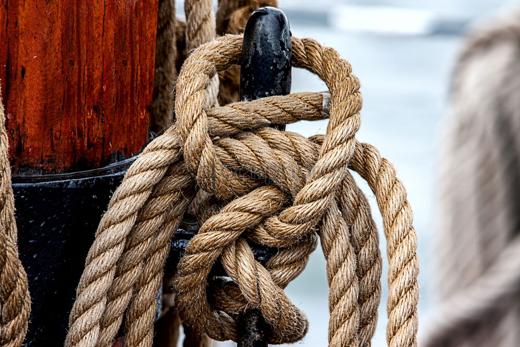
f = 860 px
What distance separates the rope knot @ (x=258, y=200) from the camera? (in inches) approx. 31.2 in
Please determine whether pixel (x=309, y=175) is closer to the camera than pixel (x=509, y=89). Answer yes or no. yes
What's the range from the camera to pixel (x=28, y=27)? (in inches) approx. 30.4 in
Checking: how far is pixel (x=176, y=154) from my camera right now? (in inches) approx. 31.7 in
